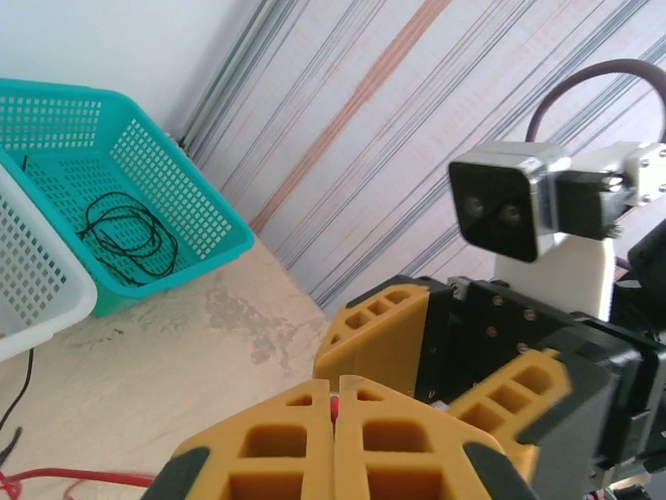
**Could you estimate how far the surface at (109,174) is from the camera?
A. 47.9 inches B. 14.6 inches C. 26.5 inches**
C.

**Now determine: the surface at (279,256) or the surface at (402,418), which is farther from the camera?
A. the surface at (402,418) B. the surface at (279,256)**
B.

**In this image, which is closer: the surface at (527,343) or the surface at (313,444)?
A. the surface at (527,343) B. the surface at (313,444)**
B.

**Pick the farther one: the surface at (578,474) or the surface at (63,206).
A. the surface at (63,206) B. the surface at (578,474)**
A.

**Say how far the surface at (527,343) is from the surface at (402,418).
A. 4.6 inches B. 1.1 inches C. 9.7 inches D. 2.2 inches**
A.

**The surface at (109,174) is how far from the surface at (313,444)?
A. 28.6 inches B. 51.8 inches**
A.

